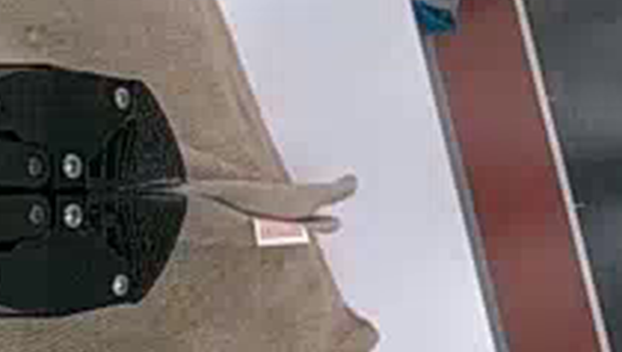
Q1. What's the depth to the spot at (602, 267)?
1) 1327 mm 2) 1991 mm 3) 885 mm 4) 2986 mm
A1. 4

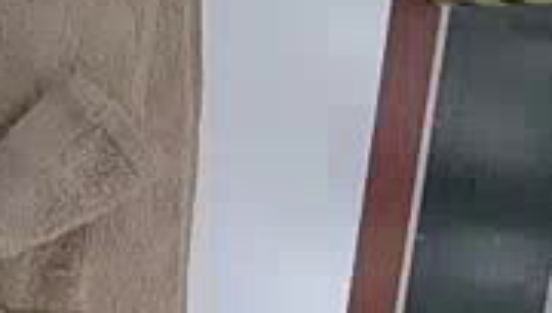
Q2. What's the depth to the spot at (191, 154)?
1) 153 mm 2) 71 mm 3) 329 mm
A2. 3

